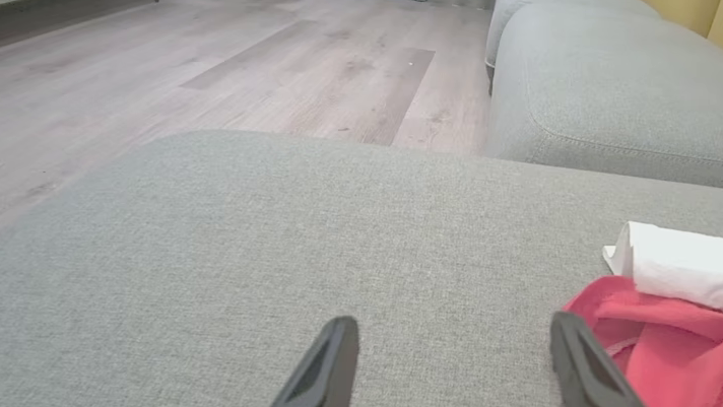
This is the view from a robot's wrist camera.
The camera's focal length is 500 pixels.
**please estimate depth for the wooden floor near <108, 82>
[A] 1816 mm
[B] 1022 mm**
[A] 1816 mm

**Depth reading at the surface at <37, 171>?
[A] 1258 mm
[B] 581 mm
[C] 2722 mm
[D] 268 mm**
[A] 1258 mm

**Can you tell how far the surface at <10, 392> is from the camera?
[A] 234 mm
[B] 166 mm**
[A] 234 mm

**Estimate the distance between the camera and the surface at <180, 179>.
[A] 106 mm
[B] 264 mm
[C] 167 mm
[D] 416 mm**
[D] 416 mm

